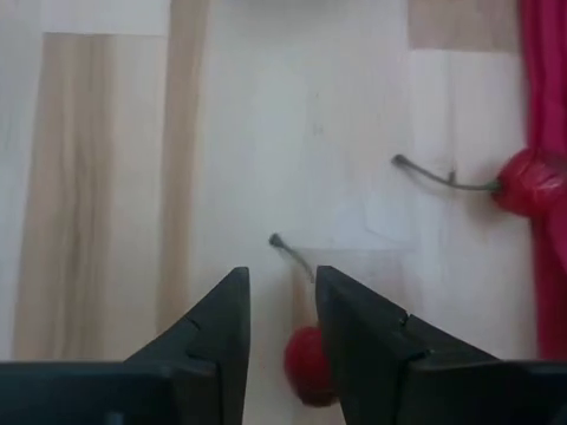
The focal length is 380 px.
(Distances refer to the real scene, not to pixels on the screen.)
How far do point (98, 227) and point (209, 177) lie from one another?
0.039 metres

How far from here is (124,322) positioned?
0.371ft

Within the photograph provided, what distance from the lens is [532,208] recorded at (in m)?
0.125

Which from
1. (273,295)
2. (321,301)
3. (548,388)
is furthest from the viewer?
(273,295)

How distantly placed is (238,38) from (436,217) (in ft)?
0.303

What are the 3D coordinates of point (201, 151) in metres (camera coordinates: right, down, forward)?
(-0.028, -0.020, 0.125)

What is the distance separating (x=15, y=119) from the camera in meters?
0.118

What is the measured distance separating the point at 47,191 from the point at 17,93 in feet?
0.117

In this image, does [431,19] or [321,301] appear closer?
[321,301]

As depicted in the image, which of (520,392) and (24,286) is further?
(24,286)

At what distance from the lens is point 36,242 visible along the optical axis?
0.370ft

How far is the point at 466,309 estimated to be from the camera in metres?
0.131

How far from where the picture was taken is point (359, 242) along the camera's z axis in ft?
0.422

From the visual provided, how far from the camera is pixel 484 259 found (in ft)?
0.441

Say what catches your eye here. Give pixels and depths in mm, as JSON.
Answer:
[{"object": "red cherry", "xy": [299, 363], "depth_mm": 104}]

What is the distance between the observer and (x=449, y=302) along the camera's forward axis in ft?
0.427

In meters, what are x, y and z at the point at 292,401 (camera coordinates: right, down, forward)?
(0.002, 0.058, 0.116)

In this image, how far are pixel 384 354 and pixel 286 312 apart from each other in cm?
5.7
